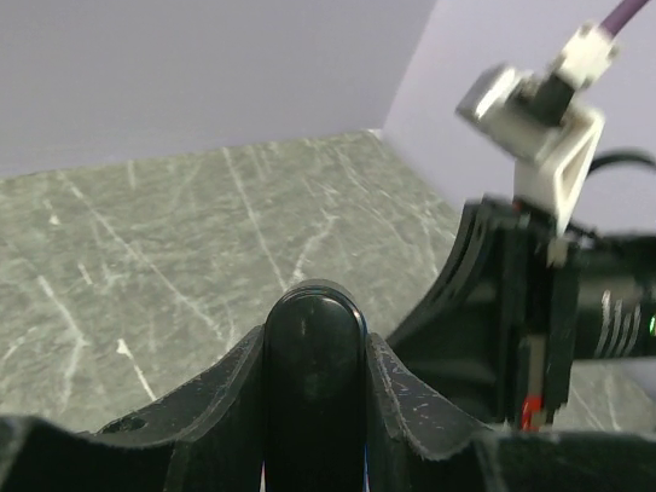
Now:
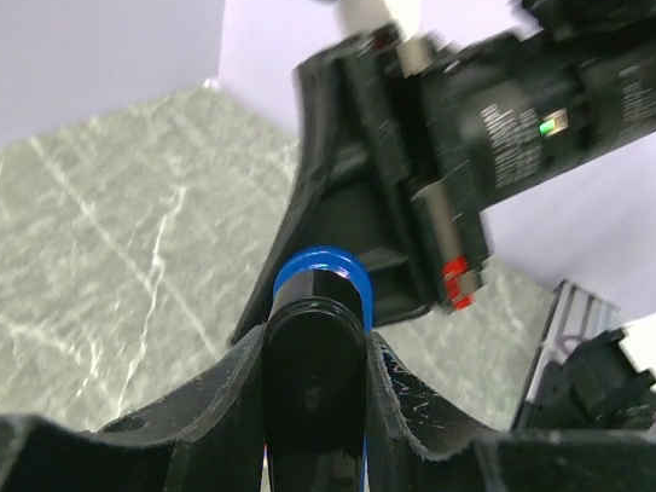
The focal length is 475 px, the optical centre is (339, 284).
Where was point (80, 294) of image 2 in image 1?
[232, 284]
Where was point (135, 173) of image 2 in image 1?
[297, 195]
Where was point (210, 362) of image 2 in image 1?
hidden
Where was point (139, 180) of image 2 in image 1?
[298, 202]
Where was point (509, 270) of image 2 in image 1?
[620, 373]
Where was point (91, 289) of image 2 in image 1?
[241, 282]
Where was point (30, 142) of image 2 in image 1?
[223, 150]
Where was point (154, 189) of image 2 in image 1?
[309, 212]
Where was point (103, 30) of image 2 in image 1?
[305, 74]
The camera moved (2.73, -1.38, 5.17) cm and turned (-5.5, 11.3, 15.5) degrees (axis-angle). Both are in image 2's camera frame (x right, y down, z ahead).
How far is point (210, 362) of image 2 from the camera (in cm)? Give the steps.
Same point in image 1: hidden, so can't triangulate
Depth ≈ 47.4 cm
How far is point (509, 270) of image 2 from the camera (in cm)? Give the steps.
Same point in image 1: (620, 373)
Lens distortion: small
Corrected for the turn = (620, 373) rotated by (5.5, -11.3, -15.5) degrees = (511, 262)
Shift in y = 262 - 270 = -8 px, too small to triangulate
Depth ≈ 72.7 cm
